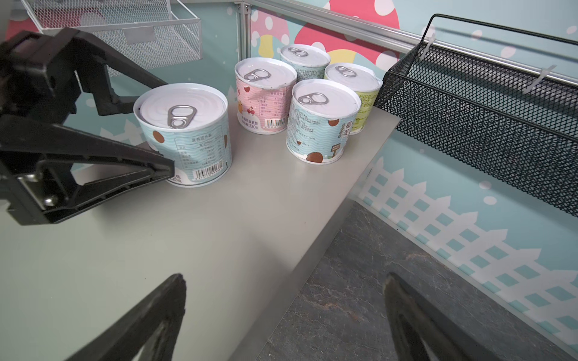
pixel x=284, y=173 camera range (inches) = 8.8
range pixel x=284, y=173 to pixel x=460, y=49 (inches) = 15.8
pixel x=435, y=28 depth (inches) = 15.5
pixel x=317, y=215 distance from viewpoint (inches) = 7.5
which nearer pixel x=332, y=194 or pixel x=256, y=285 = pixel x=256, y=285
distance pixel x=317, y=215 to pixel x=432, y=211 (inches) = 20.6
